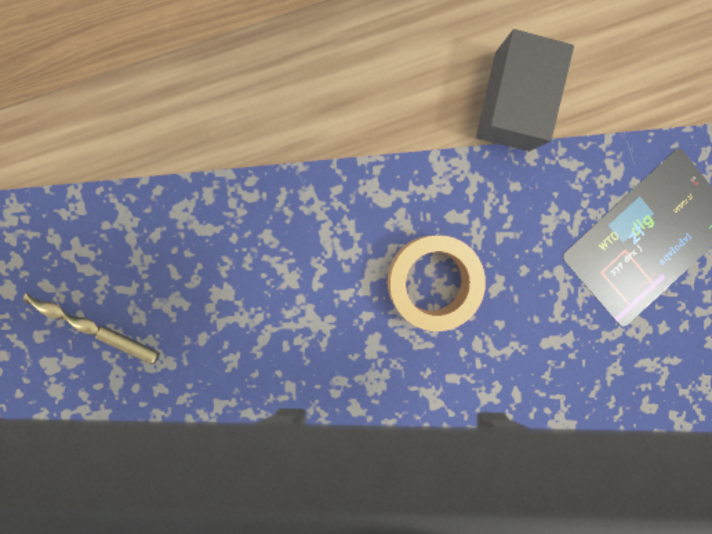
Counting only the direction the gripper points, the roll of tape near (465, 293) is ahead of the jaw tips by 11.3 cm.
Centering the tool tip on the roll of tape calls for a sideways translation of 3.9 cm right.
Measured at the fingertips, my distance to the drill bit is 18.1 cm.
The axial distance from the jaws to the card is 13.4 cm.
The off-center distance of the block from the gripper centerline is 6.2 cm right.
